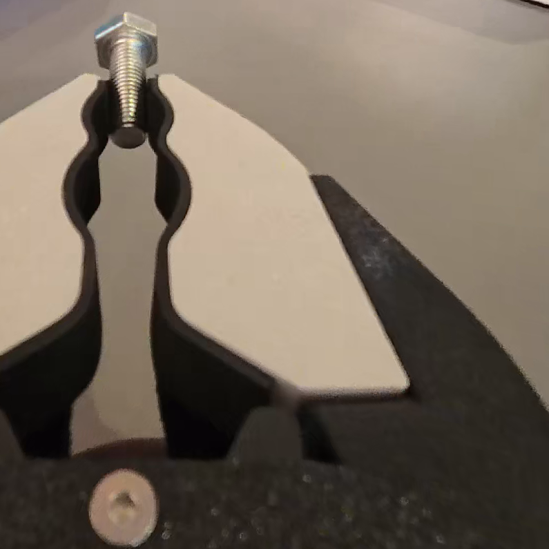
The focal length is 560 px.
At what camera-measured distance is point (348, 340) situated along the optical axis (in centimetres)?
7.7

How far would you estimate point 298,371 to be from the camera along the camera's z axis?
7.3cm

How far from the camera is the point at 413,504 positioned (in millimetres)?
62

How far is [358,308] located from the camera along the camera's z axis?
80 millimetres

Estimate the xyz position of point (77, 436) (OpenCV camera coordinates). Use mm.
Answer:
(-60, 47, 178)

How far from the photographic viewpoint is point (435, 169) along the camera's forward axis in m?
0.27

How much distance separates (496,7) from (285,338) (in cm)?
37.3

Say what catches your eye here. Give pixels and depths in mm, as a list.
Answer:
- grey table [401, 177]: 265 mm
- silver bolt [126, 70]: 125 mm

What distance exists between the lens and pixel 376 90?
0.30 meters

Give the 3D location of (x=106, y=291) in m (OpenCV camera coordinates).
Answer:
(-0.062, 0.006, 0.206)

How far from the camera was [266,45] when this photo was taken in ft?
1.03

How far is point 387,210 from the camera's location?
0.25m
